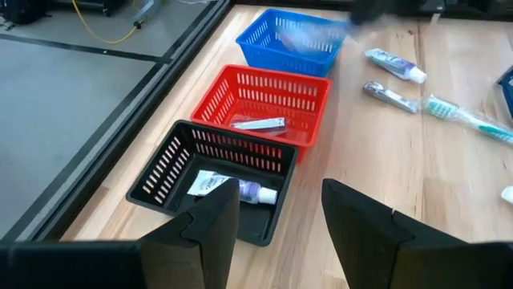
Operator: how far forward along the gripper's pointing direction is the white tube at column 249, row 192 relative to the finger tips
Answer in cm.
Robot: 15.4 cm ahead.
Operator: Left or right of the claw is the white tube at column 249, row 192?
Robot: For the white tube at column 249, row 192, it's left.
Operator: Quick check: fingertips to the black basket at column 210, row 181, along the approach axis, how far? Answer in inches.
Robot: Approx. 6.9 in.
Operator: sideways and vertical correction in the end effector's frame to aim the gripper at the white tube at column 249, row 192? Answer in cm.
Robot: The sideways and vertical offset from the gripper's axis to the white tube at column 249, row 192 is 2.0 cm to the left and 8.8 cm down.
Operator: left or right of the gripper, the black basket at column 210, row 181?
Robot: Left, as far as I can tell.
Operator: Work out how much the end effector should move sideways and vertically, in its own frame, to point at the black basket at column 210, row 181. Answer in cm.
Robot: You'd move 6.7 cm to the left and 8.6 cm down.
